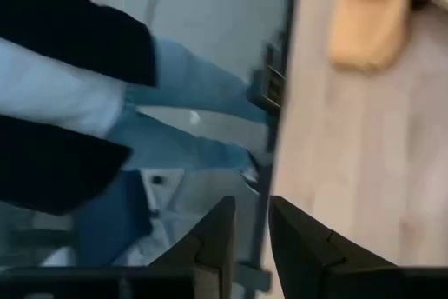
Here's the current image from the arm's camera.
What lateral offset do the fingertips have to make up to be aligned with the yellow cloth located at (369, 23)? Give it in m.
0.142 meters to the right

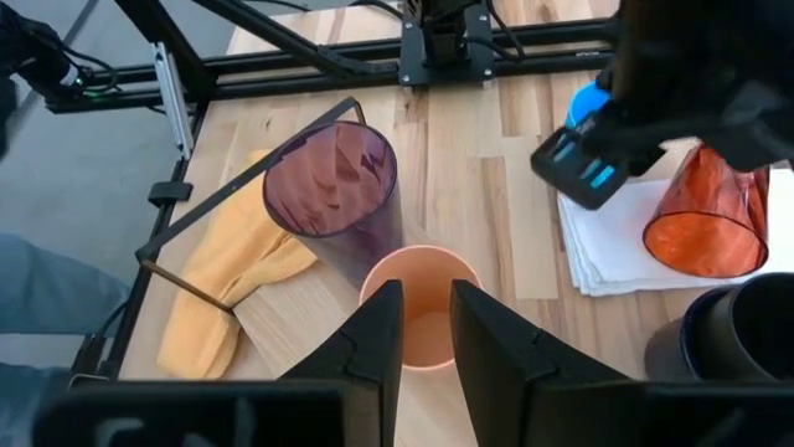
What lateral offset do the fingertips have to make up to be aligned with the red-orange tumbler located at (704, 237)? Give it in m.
0.271 meters to the right

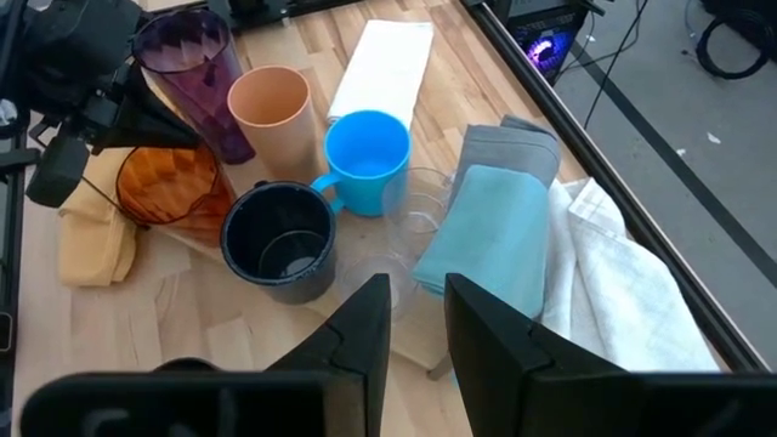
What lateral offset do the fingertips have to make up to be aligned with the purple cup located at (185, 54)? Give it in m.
0.212 meters to the left

